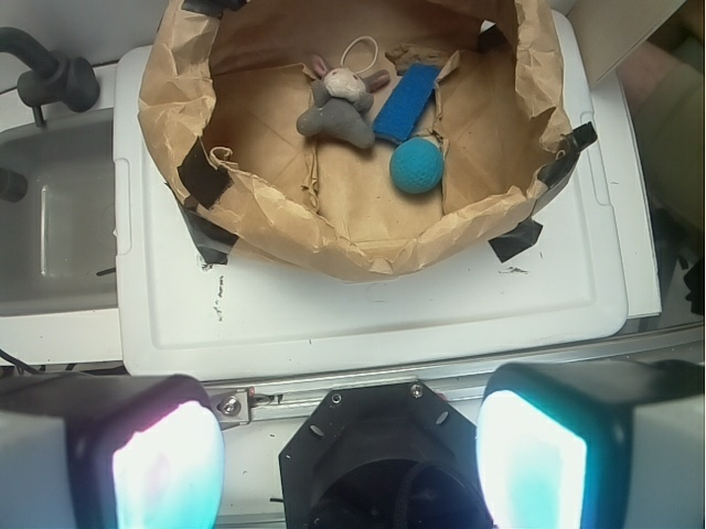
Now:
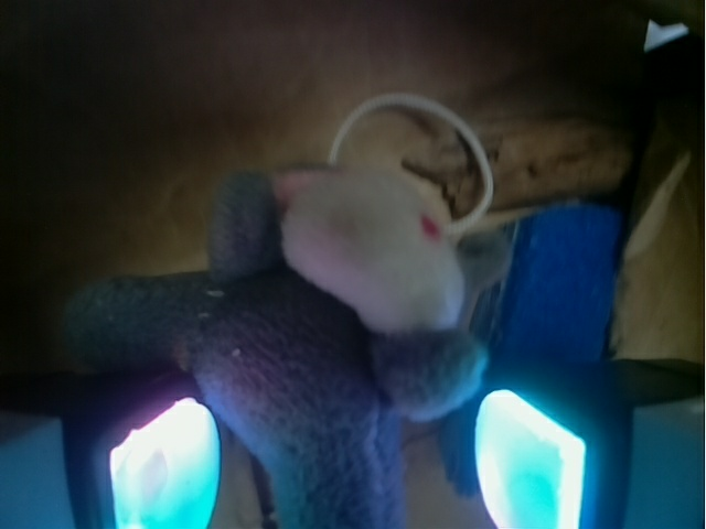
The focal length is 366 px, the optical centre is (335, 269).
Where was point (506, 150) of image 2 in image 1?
[410, 50]
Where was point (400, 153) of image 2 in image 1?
[383, 48]
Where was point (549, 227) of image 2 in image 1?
[414, 69]
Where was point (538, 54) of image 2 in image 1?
[434, 32]
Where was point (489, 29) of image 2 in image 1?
[419, 22]
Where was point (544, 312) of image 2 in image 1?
[405, 89]
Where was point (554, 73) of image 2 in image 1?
[437, 38]
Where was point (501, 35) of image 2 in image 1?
[422, 24]
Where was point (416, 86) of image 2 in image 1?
[392, 32]
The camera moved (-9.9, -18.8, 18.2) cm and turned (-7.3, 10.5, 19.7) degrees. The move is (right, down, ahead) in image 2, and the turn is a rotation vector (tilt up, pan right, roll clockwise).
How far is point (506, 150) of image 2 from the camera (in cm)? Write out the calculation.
In image 1: (410, 50)
Lens distortion: too large to triangulate
Estimated depth ≈ 8.4 cm
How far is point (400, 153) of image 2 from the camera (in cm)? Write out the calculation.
In image 1: (383, 48)
Lens distortion: small
With the camera's turn undone = (383, 48) rotated by (7.3, -10.5, -19.7) degrees = (224, -16)
Shift in x = 224 − 400 = -176 px
Pixels from centre = 224 − 335 = -111 px
Depth = (focal length × move right − pixels from centre × move ahead) ÷ shift = (366 × (-9.9) − (-111) × 18.2) ÷ (-176) = (-3623.4 − (-2020.2)) ÷ (-176) = -1603.2 ÷ (-176) = 9.1 cm
